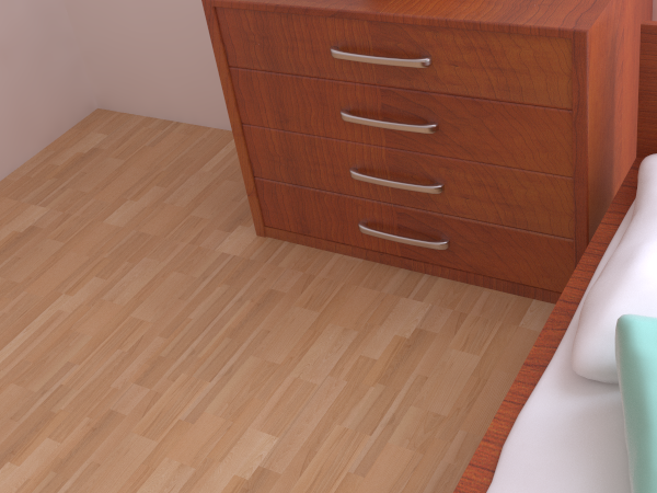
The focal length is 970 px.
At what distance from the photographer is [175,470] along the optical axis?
1.80 metres

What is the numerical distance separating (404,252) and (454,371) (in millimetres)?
345

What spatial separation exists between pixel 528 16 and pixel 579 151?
26 cm

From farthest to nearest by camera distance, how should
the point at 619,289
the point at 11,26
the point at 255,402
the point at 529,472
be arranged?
the point at 11,26
the point at 255,402
the point at 619,289
the point at 529,472

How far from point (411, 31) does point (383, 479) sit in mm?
811

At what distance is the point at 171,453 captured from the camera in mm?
1840

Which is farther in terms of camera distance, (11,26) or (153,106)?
(153,106)

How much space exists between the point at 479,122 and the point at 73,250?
1126 mm

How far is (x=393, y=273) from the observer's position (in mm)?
2172

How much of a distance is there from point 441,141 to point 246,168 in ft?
1.72

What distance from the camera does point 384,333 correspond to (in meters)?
2.02

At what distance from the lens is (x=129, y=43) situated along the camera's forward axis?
110 inches

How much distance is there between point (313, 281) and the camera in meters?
2.19

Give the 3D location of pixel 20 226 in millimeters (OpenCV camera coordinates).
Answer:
(-821, -54, 2559)

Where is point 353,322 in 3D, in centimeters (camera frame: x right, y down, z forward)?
(5, 16, 206)

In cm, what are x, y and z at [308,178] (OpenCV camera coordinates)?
(-5, -15, 216)

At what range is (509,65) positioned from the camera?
1733 millimetres

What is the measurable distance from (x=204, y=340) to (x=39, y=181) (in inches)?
36.9

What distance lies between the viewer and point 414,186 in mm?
1991

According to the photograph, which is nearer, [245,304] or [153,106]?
[245,304]

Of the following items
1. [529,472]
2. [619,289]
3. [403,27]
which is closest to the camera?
[529,472]

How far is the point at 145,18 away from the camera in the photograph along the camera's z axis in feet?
8.88
